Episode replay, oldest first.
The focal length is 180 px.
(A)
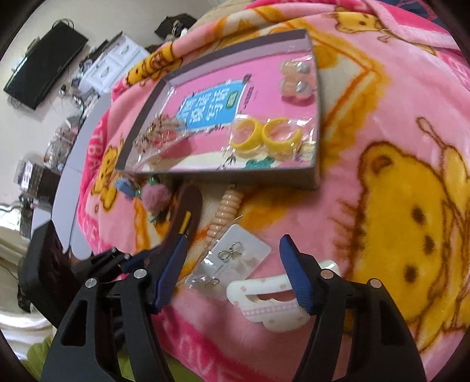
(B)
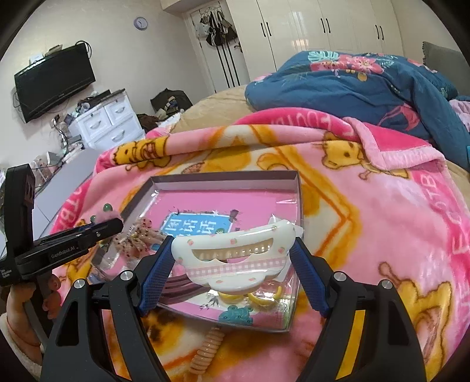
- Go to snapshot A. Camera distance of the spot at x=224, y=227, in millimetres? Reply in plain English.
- The depth is 152 mm.
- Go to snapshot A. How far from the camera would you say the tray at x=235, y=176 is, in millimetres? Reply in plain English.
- Roughly 147 mm from the viewpoint.
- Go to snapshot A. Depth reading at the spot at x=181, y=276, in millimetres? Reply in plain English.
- It's roughly 167 mm from the lens.
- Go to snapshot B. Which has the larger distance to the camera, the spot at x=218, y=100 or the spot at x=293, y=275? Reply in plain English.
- It would be the spot at x=218, y=100.
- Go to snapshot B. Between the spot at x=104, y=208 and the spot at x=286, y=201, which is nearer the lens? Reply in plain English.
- The spot at x=104, y=208 is nearer.
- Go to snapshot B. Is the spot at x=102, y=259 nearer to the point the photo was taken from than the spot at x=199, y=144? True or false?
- true
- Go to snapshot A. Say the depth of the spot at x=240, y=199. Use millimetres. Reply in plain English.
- Looks like 159 mm.
